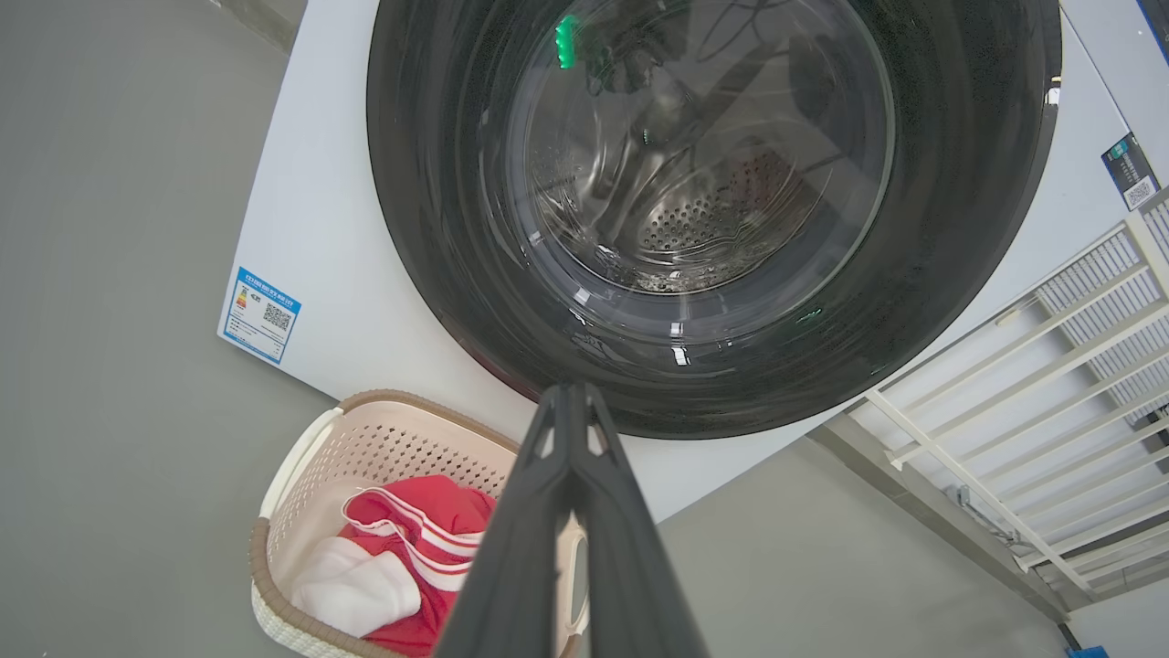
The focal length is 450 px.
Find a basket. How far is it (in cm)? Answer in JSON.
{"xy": [301, 457], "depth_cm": 33.9}
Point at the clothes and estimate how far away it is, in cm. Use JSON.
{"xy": [410, 511], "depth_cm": 39.0}
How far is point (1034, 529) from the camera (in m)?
1.416
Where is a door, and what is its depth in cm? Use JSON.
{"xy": [437, 228], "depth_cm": 34.8}
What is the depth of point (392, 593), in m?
0.334
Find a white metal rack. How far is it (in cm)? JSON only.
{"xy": [1051, 366], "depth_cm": 114.5}
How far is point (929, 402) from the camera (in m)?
1.293
